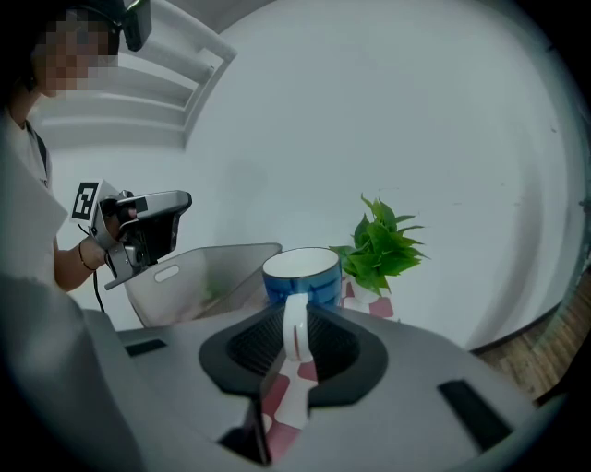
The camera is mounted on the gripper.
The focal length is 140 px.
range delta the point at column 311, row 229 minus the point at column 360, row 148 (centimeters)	13.8
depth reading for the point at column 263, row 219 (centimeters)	58.7
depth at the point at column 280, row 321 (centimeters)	8.8
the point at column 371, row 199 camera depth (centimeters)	41.6
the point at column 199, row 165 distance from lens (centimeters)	65.2
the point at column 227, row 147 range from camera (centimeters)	55.7
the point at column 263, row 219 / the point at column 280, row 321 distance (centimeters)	53.1
